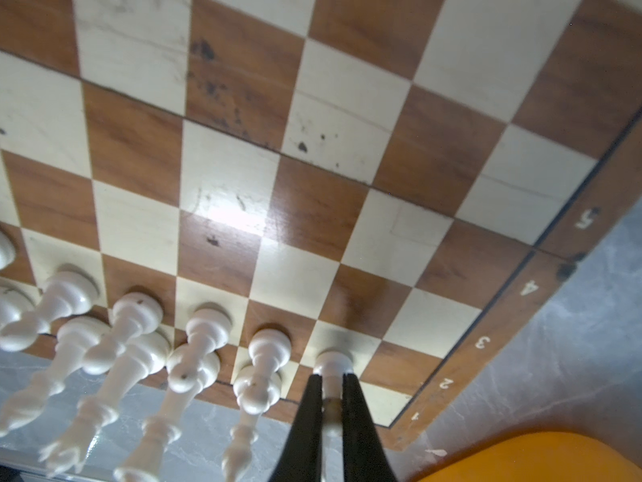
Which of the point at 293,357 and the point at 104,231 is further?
the point at 293,357

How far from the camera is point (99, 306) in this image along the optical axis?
0.107m

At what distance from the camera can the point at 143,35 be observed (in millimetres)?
62

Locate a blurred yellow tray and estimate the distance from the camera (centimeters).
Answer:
[560, 457], 12.8 centimeters

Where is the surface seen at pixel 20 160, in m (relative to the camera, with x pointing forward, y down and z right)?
(0.081, -0.022, -0.086)

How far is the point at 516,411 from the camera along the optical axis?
0.458ft

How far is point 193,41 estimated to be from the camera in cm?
6.2

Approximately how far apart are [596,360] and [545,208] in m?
0.097

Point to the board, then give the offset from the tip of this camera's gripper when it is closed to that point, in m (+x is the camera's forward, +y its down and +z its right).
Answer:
(223, 167), offset (-0.020, -0.067, -0.030)

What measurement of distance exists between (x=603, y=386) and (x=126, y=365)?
0.208 m

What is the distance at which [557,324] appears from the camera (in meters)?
0.110

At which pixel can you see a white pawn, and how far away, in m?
[333,360], 0.105 m

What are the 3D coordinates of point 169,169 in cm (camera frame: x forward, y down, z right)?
(7.7, -1.9, -4.2)

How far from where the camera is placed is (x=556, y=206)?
0.232ft

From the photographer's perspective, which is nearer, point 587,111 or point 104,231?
point 587,111

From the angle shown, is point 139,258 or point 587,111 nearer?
point 587,111

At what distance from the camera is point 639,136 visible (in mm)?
61

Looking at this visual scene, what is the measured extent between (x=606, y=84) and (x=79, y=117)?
0.128 meters

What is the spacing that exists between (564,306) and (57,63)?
0.179 m

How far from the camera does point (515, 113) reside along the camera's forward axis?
6.1cm
